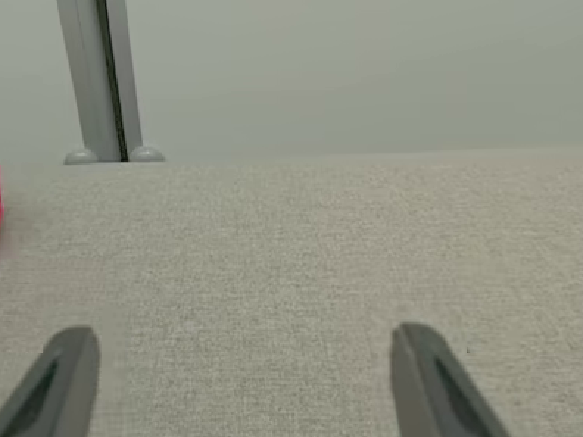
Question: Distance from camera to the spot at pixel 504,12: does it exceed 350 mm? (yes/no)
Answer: Yes

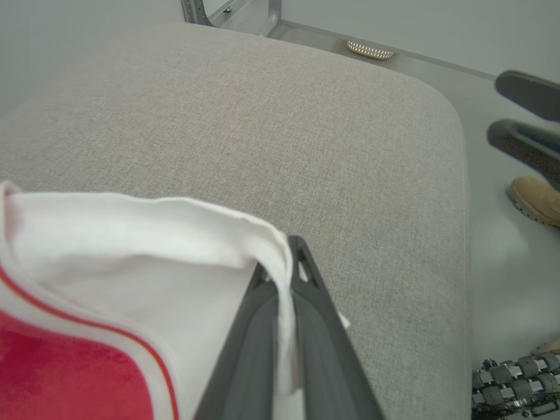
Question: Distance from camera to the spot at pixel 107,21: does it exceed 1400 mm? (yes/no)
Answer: No

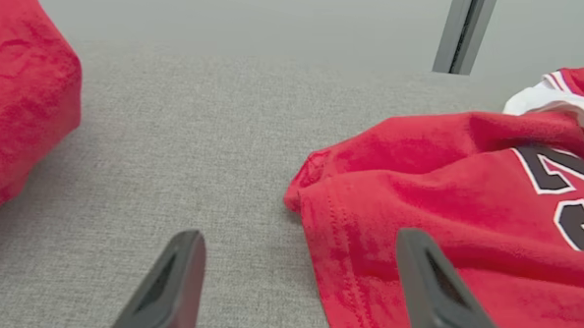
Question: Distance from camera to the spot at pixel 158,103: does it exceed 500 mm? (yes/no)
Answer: No

